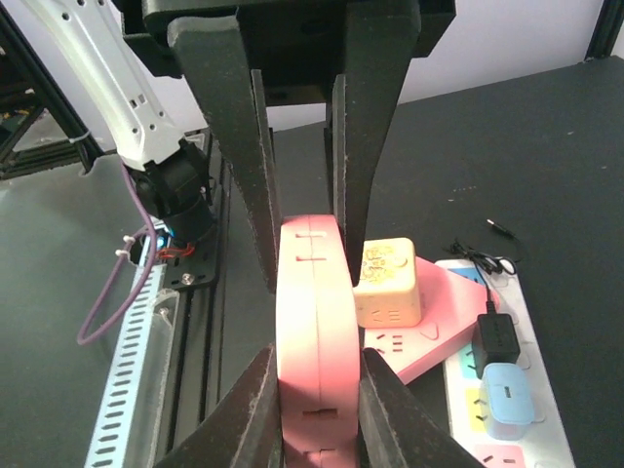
Prompt: What distance is the black adapter near (x=496, y=336) from the camera at (cm)? Digits only.
Response: 29.1

Prompt: Let me know the depth of the yellow cube plug near (x=389, y=283). In cm, please. Digits only.
Response: 30.0

Prompt: What's the camera depth reading for the light blue plug near (x=509, y=402) (cm)? Digits only.
Response: 26.4

Prompt: What's the z-distance of the spot at (x=26, y=169) from the camera (cm)? Digits only.
Response: 81.0

Prompt: Could you check which is nearer to the camera, the spot at (x=526, y=410) or the spot at (x=79, y=297)?
Response: spot at (x=526, y=410)

Prompt: Which is closer: the spot at (x=67, y=115), the spot at (x=38, y=417)?
Response: spot at (x=38, y=417)

Prompt: Give me the depth of the spot at (x=363, y=87). In cm, please. Digits only.
Response: 10.0

